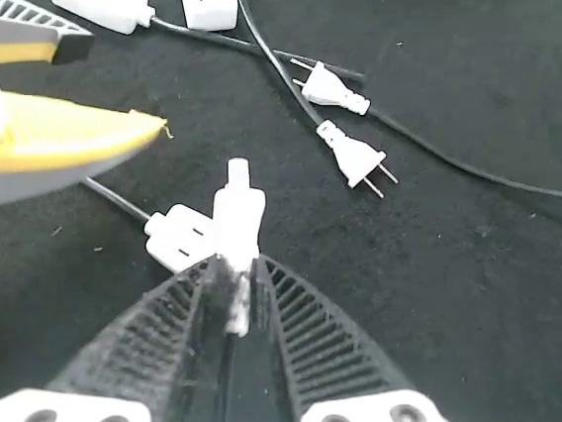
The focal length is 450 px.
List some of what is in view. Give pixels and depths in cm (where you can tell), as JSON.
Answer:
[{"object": "outlet socket", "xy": [178, 237], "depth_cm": 21.0}, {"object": "white plug", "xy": [237, 211]}]

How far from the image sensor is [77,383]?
0.074 meters

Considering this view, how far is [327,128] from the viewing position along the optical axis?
24.7cm

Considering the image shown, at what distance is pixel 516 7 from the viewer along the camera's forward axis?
306mm

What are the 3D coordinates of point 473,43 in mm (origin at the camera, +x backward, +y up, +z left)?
(-291, 108, -123)

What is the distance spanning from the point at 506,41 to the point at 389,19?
0.258 ft

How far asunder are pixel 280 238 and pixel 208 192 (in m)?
0.045

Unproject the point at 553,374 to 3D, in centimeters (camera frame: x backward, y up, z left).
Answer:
(-23.5, -8.3, -13.8)

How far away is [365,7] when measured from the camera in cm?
28.7

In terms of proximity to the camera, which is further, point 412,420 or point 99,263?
point 99,263

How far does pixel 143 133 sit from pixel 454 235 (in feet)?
0.582

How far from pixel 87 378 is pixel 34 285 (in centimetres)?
15.9

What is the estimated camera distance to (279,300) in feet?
0.348

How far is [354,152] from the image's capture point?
243 millimetres

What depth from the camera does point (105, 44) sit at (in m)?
0.250

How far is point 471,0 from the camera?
302mm

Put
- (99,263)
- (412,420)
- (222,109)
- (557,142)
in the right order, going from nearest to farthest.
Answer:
(412,420) < (99,263) < (222,109) < (557,142)

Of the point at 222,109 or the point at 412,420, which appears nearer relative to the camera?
the point at 412,420
